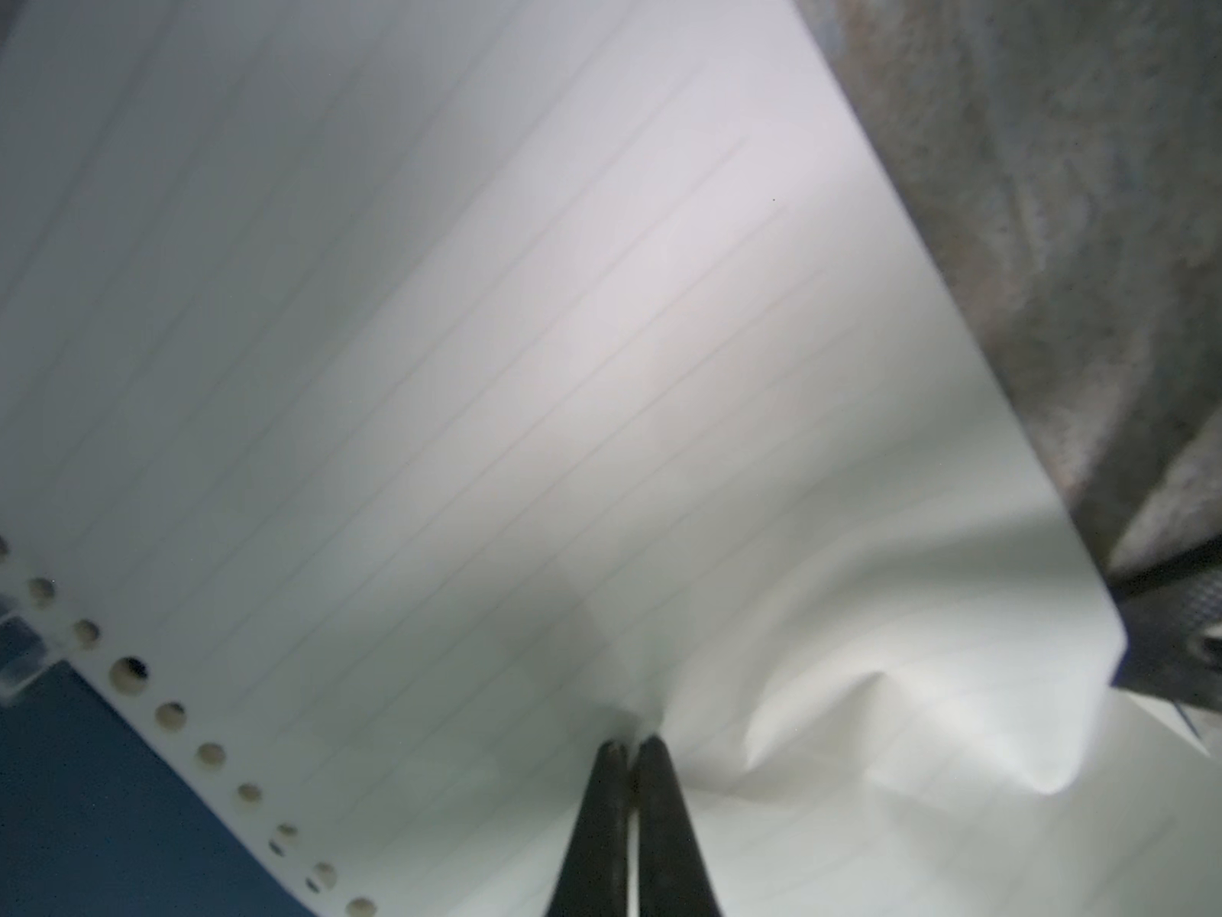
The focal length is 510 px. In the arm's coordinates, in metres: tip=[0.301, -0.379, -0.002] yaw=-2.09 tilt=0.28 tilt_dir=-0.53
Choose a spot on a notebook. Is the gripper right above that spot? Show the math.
Notebook: pixel (461, 418)
Where the gripper would land: (633, 756)
Gap right in the image ≈ -0.025 m
Gap up in the image ≈ 0.060 m
Image right, in the arm's axes = (cos(yaw), sin(yaw)) = (cos(-2.09), sin(-2.09)) = (-0.496, -0.868)
Image up, in the arm's axes = (-sin(yaw), cos(yaw)) = (0.868, -0.496)
Move = gap right × image right + gap up × image up = -0.025 × (-0.496, -0.868) + 0.060 × (0.868, -0.496) = (0.064, -0.008) m
Target = tip + move = (0.301, -0.379) + (0.064, -0.008) = (0.365, -0.387) m
Distance to move = √(0.064² + (-0.008)²) = 0.064 m
Lined up (within 0.02 m)? 0.064 ≥ 0.02, so no
